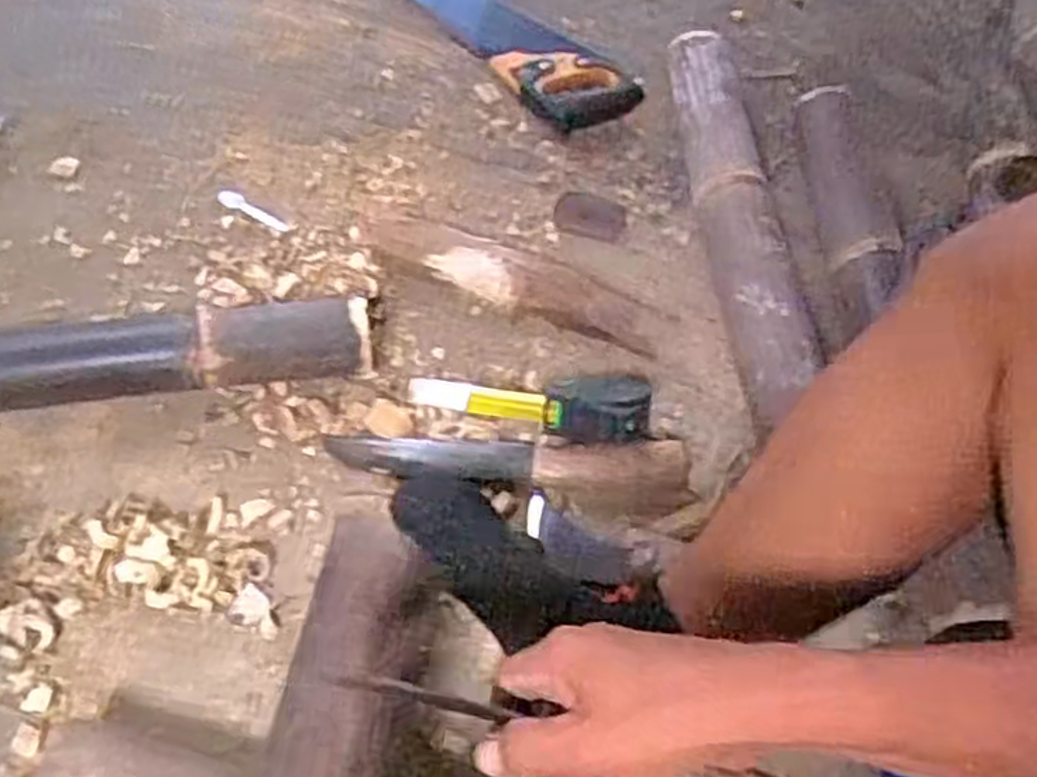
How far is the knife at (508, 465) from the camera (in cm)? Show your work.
Edges: (334, 458), (688, 462)
Actual size across the line of sight ≈ 28.7 cm
Apparent size = √((688 − 334)² + (462 − 458)²) = 354 px
Focal length ≈ 940 px
Distance = focal length × actual size ÷ apparent size = 940 × 28.7 ÷ 354 = 76.2 cm
